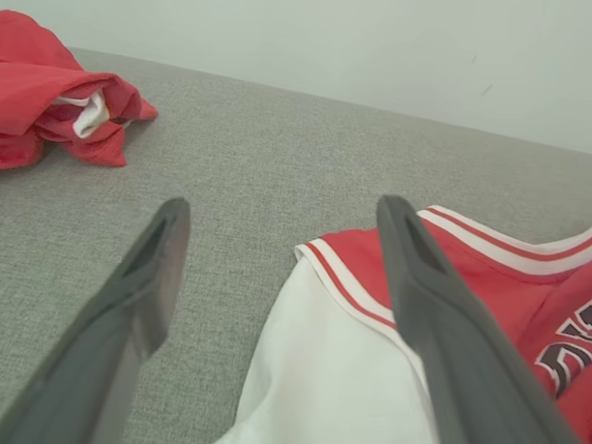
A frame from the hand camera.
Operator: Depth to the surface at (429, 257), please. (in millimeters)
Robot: About 93 mm.
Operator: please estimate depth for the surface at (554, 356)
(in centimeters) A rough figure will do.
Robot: About 21 cm.
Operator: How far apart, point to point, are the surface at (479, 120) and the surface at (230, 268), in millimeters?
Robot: About 521 mm.
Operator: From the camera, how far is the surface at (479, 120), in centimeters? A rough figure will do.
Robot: About 65 cm.
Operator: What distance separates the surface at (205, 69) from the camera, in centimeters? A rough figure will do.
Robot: About 61 cm.
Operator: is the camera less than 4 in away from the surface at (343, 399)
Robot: Nope.
